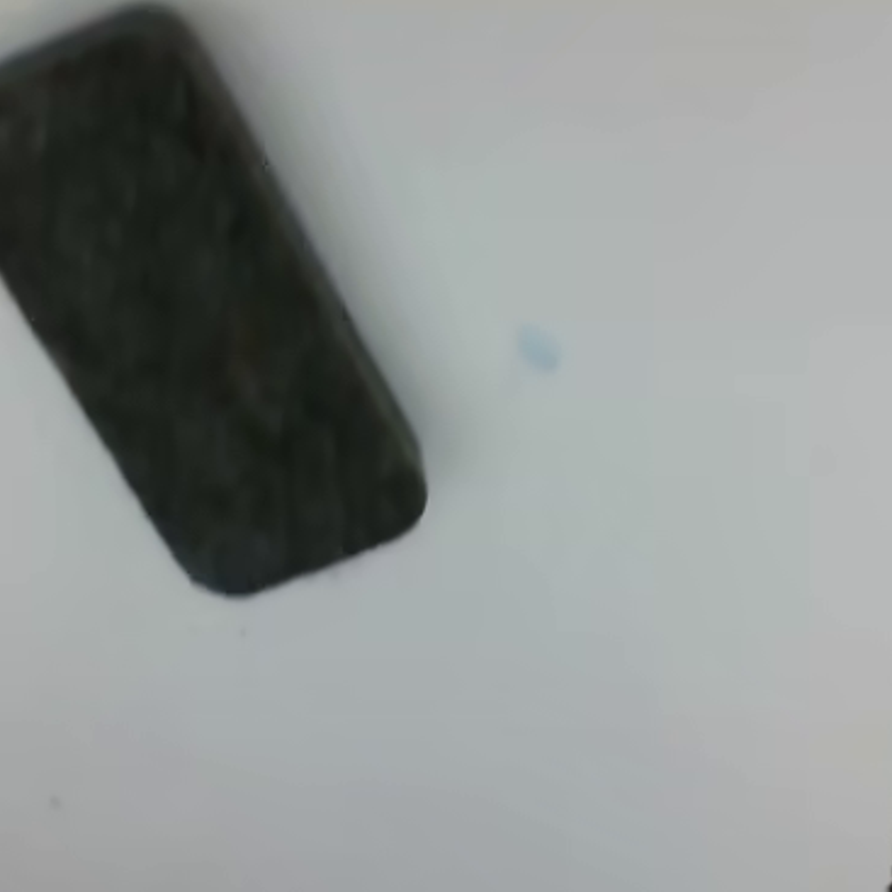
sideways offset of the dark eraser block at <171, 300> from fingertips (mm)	left: 36
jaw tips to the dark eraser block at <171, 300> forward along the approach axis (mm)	157
